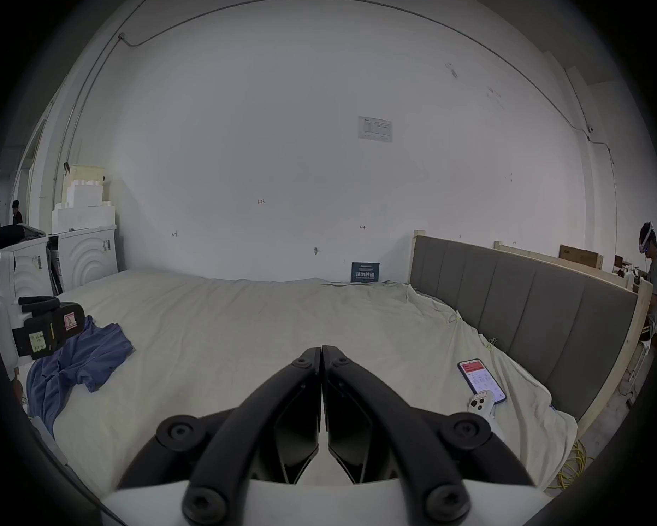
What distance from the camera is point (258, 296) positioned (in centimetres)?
87.3

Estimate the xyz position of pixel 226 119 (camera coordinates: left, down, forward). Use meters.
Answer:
(0.660, -0.928, 0.972)

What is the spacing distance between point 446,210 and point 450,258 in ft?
2.02

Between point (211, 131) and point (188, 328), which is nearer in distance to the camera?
point (188, 328)

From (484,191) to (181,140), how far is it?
7.329 ft

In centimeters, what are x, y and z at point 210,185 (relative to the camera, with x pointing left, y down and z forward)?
(74.0, -48.4, 106.0)

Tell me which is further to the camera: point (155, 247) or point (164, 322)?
point (155, 247)

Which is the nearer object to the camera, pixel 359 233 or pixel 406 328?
pixel 406 328

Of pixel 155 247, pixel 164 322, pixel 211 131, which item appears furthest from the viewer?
pixel 155 247

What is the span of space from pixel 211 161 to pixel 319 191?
0.73 metres

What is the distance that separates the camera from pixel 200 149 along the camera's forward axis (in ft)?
3.28

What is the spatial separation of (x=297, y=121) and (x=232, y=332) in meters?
1.18

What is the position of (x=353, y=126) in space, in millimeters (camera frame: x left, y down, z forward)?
(-155, -837, 1044)

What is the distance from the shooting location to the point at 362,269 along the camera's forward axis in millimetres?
1224

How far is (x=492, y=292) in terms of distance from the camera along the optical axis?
19.43 inches

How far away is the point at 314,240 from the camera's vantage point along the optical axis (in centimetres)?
117.1

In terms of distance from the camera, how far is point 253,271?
1.18 metres

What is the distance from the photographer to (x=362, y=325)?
65.5 centimetres

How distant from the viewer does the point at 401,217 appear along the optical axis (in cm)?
117.5

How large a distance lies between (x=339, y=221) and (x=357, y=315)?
2.019 feet

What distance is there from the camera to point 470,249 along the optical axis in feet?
2.06

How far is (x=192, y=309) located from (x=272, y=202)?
736 millimetres

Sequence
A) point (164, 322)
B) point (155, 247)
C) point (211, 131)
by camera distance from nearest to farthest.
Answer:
1. point (164, 322)
2. point (211, 131)
3. point (155, 247)
